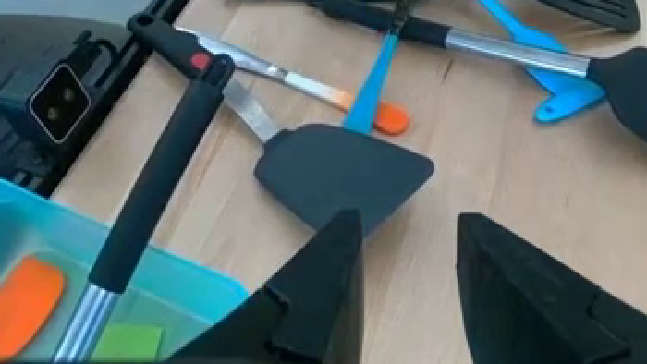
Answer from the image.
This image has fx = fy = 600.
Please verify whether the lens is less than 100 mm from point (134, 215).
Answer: No
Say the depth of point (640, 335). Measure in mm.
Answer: Depth: 64 mm.
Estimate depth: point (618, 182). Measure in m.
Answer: Point (618, 182) sits about 0.383 m away.
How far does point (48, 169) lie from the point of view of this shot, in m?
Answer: Estimated at 0.417 m.
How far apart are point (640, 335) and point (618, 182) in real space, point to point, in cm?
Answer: Approximately 35.8 cm.
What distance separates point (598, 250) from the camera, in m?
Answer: Depth: 0.359 m.
